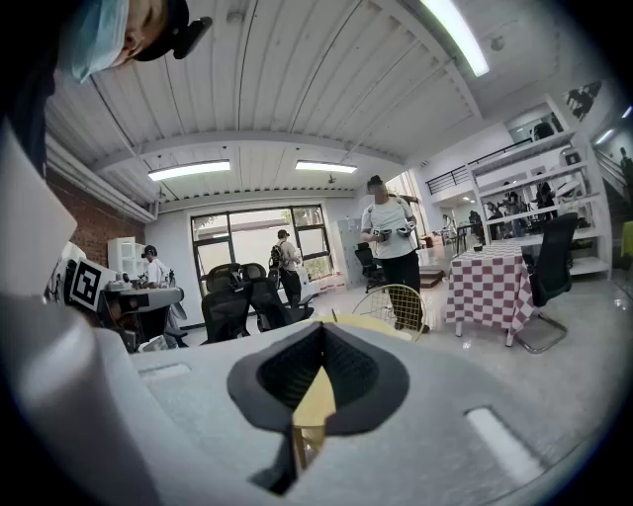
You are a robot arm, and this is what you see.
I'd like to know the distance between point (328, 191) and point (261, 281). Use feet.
That's roughly 12.9 ft.

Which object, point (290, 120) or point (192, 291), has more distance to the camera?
I think point (192, 291).

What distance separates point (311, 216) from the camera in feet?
Somewhere near 15.2 ft.

